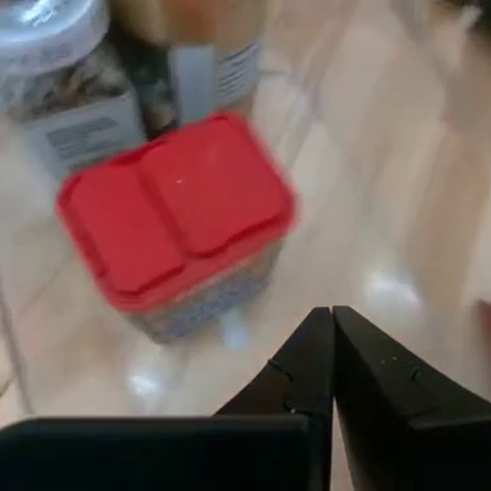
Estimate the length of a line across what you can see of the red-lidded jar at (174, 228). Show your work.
Physical span: about 6.0 cm
Edges: (91, 275), (277, 171)
Span in the image = sqrt((277 - 91)^2 + (275 - 171)^2) = 213 px
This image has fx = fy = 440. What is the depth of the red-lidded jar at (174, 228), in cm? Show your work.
Distance = focal length * physical span / span in the image = 440 * 6.0 / 213 = 12.4 cm
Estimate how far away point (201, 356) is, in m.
0.198
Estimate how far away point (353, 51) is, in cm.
27.2
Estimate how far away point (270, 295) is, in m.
0.212
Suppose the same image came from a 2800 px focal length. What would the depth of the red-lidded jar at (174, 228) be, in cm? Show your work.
Distance = focal length * physical span / span in the image = 2800 * 6.0 / 213 = 78.9 cm
